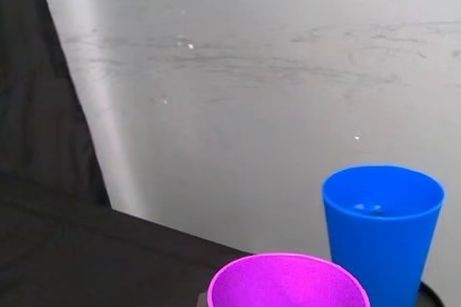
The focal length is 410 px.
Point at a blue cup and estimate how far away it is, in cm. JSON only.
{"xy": [381, 207], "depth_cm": 24.7}
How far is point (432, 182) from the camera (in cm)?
22.2
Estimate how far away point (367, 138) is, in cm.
64.7
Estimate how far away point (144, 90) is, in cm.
87.8
